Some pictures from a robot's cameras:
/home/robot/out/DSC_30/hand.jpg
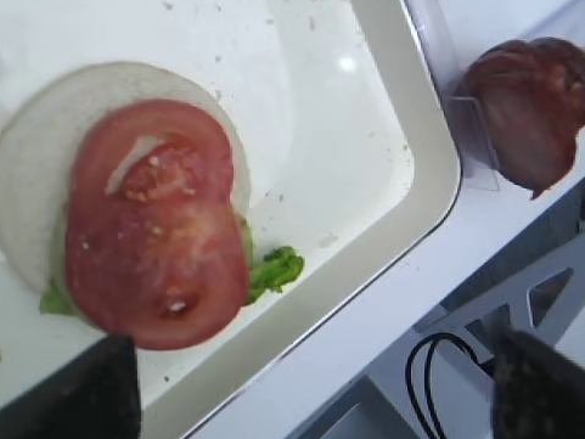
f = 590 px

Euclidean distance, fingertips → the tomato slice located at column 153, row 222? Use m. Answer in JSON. {"result_m": 0.116}
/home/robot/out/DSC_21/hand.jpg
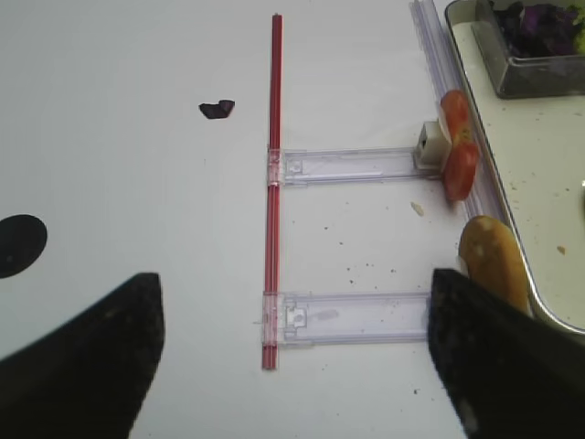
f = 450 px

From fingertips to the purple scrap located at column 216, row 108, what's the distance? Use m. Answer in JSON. {"result_m": 0.366}
